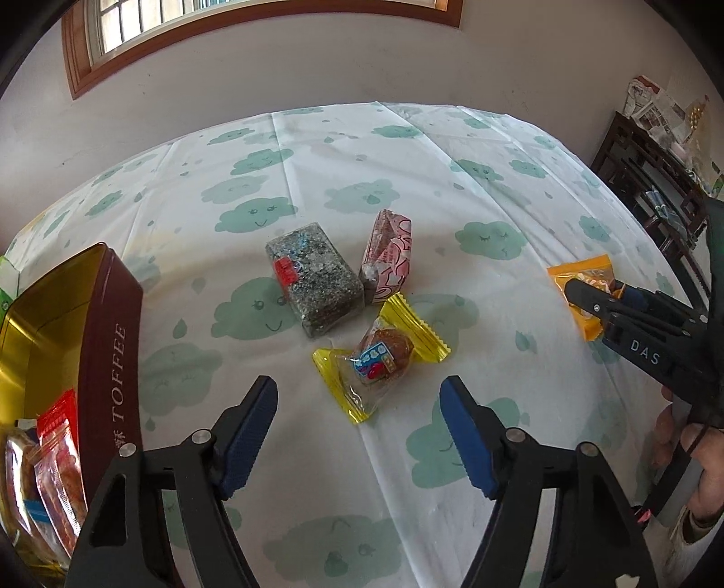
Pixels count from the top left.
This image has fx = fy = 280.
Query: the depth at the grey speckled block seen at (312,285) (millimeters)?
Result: ~139mm
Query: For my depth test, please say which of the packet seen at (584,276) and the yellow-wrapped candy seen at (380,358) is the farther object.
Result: The packet
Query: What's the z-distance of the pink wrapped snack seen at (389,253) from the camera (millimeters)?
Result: ~146mm
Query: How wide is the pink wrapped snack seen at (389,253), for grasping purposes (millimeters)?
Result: ~25mm
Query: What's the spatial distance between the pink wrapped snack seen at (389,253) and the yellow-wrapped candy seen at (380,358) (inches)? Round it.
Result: ~2in
